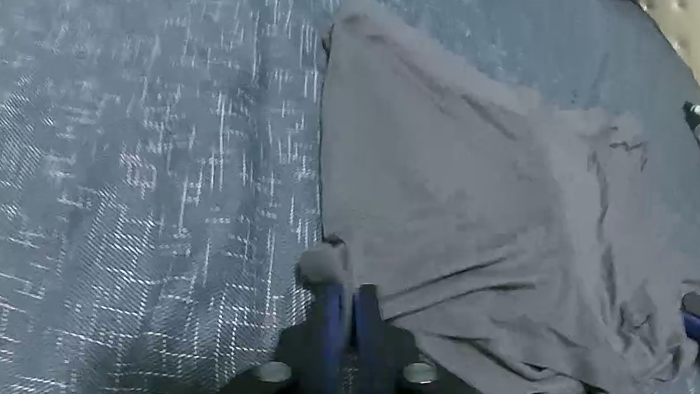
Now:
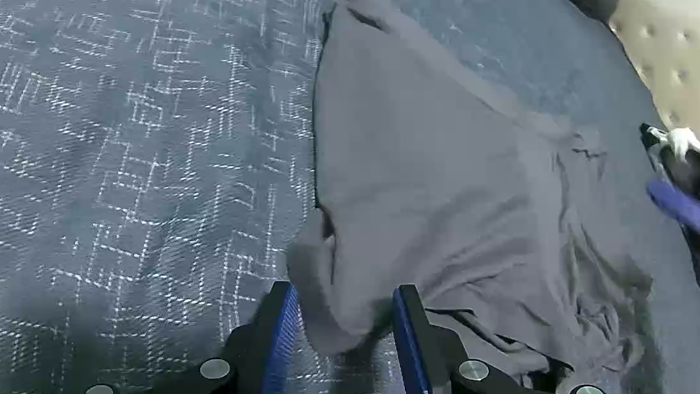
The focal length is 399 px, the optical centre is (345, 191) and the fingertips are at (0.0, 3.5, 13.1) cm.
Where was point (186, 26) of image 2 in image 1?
[174, 80]
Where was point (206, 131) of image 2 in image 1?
[198, 186]
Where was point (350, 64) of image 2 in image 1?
[354, 89]
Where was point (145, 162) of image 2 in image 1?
[141, 222]
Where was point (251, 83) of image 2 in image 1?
[241, 129]
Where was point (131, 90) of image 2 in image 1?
[124, 152]
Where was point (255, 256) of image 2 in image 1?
[252, 307]
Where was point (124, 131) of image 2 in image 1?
[119, 193]
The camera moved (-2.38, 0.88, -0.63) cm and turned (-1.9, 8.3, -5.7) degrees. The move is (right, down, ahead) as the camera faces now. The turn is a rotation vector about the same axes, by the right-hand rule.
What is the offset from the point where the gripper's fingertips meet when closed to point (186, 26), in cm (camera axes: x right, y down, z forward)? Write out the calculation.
Match in image 1: (174, 80)
Lens distortion: significant, but it mostly cancels in the depth
Corrected for the turn = (174, 80) rotated by (1.9, -8.3, 5.7) degrees = (112, 36)
Shift in x = 112 - 186 = -74 px
Pixels from centre = 112 - 345 = -233 px
Depth = (focal length * move right - pixels from centre * move ahead) / shift = (399 * (-2.38) - (-233) * (-0.63)) / (-74) = (-949.62 - 146.79) / (-74) = -1096.41 / (-74) = 14.8 cm
Right of the camera: about -6.7 cm
Down from the camera: about -7.0 cm
From the fingertips = (right, down, depth) - fingertips = (-6.7, -7.0, 14.8) - (0.0, 3.5, 13.1) = (-6.7, -10.5, 1.7) cm
Would the fingertips close on that exact spot? no
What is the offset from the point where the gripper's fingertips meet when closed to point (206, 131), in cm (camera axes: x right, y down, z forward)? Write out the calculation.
Match in image 1: (198, 186)
Lens distortion: small
Corrected for the turn = (198, 186) rotated by (1.9, -8.3, 5.7) degrees = (130, 153)
Shift in x = 130 - 206 = -76 px
Pixels from centre = 130 - 345 = -215 px
Depth = (focal length * move right - pixels from centre * move ahead) / shift = (399 * (-2.38) - (-215) * (-0.63)) / (-76) = (-949.62 - 135.45) / (-76) = -1085.07 / (-76) = 14.3 cm
Right of the camera: about -5.2 cm
Down from the camera: about -2.2 cm
From the fingertips = (right, down, depth) - fingertips = (-5.2, -2.2, 14.3) - (0.0, 3.5, 13.1) = (-5.2, -5.7, 1.2) cm
Would the fingertips close on that exact spot? no
